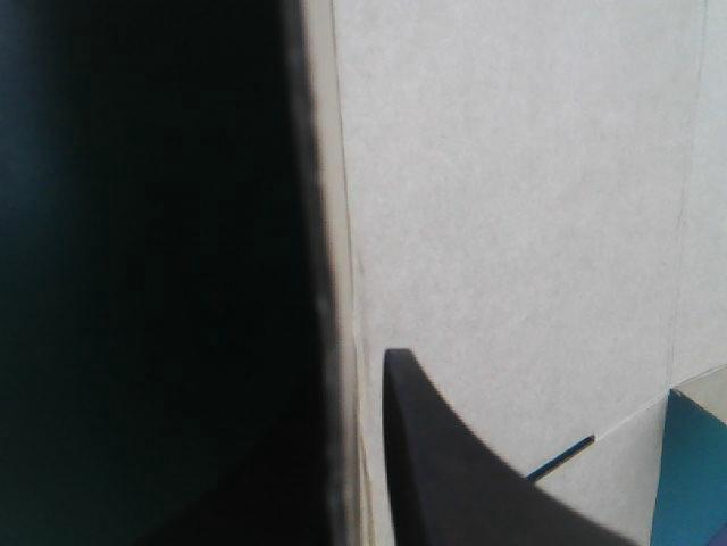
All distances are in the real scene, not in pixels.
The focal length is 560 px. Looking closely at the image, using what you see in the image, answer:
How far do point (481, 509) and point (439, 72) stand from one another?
0.136 meters

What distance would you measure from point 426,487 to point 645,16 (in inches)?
8.93

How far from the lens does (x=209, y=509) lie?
0.066m

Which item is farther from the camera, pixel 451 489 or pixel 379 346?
pixel 379 346

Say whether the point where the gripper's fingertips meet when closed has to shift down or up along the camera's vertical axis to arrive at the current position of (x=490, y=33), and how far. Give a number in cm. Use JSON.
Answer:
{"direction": "up", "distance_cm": 10.0}

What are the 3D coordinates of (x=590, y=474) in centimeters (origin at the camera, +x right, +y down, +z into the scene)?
(11.0, 11.0, 27.1)

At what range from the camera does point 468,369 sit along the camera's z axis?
8.09 inches

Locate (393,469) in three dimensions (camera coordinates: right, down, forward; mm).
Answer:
(6, 39, 99)

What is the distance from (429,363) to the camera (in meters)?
0.193

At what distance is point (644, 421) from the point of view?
290 millimetres

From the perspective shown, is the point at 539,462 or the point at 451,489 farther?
the point at 539,462

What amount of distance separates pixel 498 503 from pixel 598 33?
0.658 ft

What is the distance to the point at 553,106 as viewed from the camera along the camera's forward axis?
20.7 centimetres

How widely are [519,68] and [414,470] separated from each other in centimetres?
15.7

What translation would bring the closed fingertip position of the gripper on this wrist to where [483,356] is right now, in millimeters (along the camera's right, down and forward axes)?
(44, 10, 89)

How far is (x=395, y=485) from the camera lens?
9.6cm

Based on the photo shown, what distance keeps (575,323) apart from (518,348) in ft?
0.117

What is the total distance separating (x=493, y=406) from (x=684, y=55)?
17.4cm

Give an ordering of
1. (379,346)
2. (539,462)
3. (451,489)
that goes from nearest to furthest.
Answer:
(451,489)
(379,346)
(539,462)

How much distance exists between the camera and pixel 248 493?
0.069 meters

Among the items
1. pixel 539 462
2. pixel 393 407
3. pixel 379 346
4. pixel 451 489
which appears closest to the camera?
pixel 451 489

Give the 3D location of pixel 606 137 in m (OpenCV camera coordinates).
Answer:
(0.099, -0.043, 0.227)

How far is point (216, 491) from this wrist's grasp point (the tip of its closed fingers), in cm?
5.3

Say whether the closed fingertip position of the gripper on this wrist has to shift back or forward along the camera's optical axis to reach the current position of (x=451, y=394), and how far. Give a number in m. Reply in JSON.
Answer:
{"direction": "forward", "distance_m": 0.083}

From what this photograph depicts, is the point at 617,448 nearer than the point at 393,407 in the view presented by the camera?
No

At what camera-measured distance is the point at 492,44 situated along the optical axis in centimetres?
18.3

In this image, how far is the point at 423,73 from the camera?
168 mm
